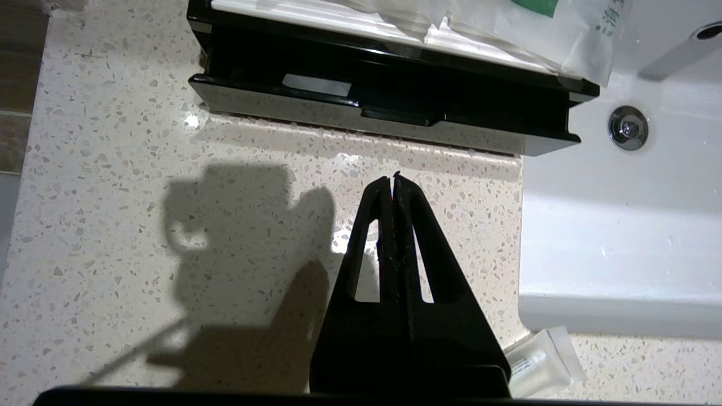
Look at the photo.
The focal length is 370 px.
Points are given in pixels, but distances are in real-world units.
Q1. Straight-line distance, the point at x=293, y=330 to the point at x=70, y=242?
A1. 13.8 centimetres

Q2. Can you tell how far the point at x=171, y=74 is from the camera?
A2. 22.7 centimetres

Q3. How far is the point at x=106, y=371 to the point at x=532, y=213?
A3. 39.5 centimetres

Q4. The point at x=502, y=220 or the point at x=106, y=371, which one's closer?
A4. The point at x=106, y=371

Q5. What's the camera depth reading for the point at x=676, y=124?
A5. 45.6 centimetres

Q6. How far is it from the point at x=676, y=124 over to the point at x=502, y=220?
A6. 37.4 centimetres

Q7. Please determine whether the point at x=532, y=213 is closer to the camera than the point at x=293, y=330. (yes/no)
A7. No

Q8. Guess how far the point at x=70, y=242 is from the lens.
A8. 21.0 centimetres

